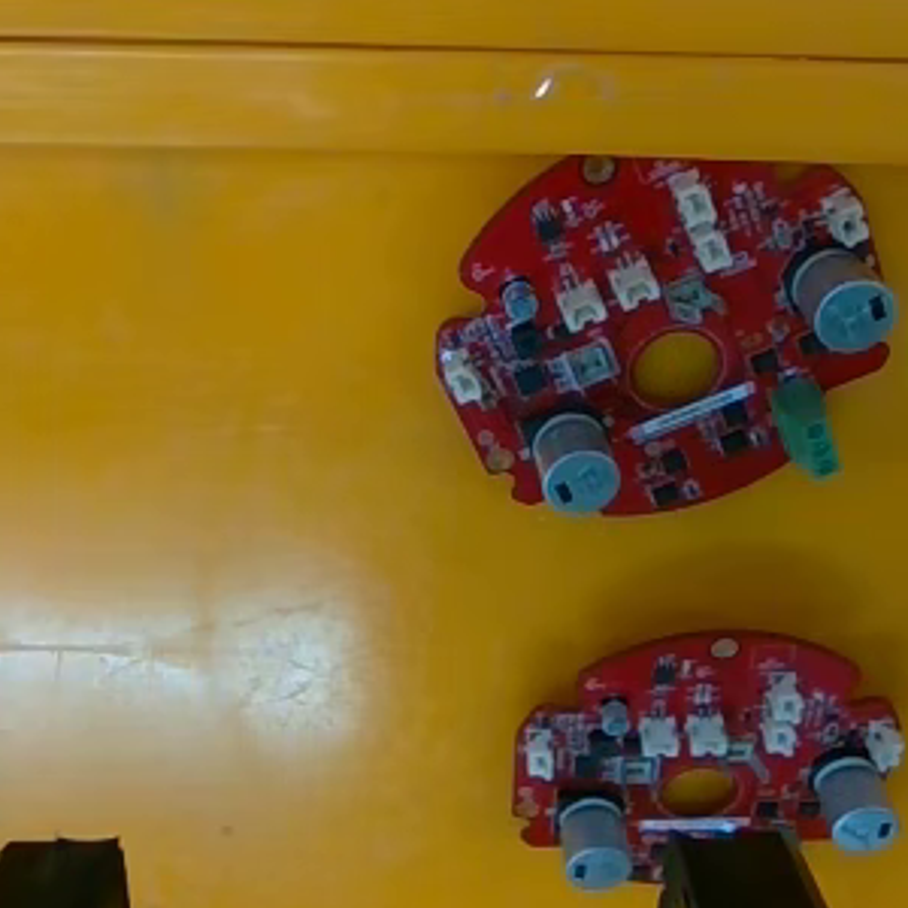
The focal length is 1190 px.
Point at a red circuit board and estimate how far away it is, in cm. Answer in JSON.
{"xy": [764, 715], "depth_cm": 27.6}
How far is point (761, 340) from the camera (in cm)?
24.7
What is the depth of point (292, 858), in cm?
30.7
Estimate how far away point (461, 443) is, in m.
0.26
